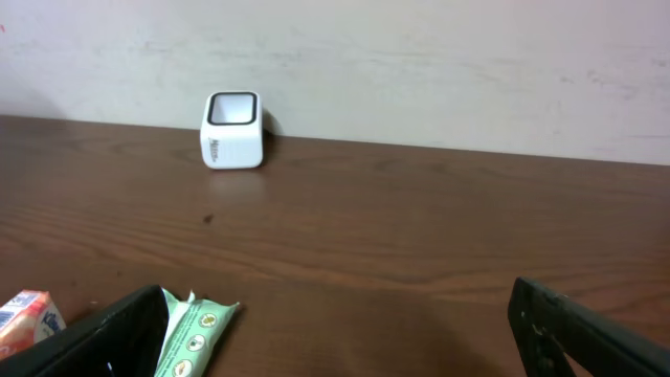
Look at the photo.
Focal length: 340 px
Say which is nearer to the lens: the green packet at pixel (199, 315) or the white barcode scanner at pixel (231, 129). The green packet
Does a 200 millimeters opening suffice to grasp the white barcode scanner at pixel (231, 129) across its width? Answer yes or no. Yes
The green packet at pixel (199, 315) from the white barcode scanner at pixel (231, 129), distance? 296 millimeters
